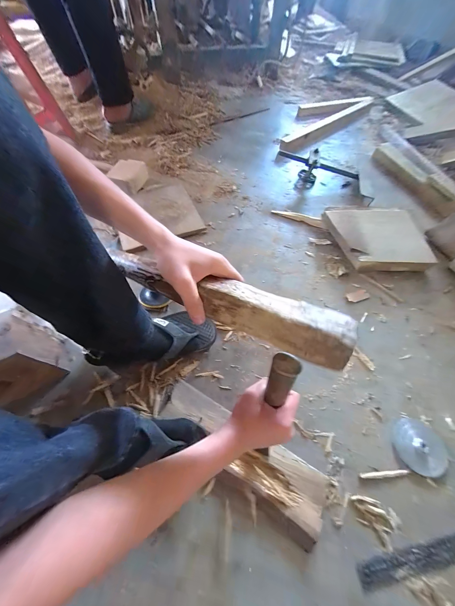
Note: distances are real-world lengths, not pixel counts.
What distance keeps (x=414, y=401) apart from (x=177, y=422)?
19.77 inches

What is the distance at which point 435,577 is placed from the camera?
0.35 m

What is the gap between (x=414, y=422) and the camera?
45.7 centimetres

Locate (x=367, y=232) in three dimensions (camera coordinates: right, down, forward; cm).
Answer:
(44.4, -22.4, 70.0)

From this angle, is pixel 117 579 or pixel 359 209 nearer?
pixel 117 579

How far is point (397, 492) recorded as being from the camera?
399 millimetres

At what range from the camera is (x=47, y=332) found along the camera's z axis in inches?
18.87

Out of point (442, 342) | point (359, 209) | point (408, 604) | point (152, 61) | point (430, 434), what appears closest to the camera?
point (408, 604)

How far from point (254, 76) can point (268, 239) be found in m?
1.35

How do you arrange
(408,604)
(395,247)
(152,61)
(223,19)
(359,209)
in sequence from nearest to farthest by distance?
(408,604) < (395,247) < (359,209) < (152,61) < (223,19)

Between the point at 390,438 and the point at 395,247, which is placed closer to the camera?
the point at 390,438

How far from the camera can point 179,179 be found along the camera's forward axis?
2.817 feet

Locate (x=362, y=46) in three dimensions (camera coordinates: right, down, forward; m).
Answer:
(0.890, -1.690, 1.457)

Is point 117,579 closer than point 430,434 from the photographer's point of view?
Yes

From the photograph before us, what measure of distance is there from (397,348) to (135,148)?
1.22 meters

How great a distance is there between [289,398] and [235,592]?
328mm

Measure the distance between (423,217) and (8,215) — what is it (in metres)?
1.11

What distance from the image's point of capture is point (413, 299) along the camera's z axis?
0.61m

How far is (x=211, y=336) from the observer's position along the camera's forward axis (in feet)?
1.72

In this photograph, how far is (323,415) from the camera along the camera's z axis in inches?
18.31

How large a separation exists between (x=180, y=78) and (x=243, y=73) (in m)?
0.58

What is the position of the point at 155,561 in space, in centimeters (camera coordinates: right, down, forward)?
(-11.4, 41.1, 35.1)

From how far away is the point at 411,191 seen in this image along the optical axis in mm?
837
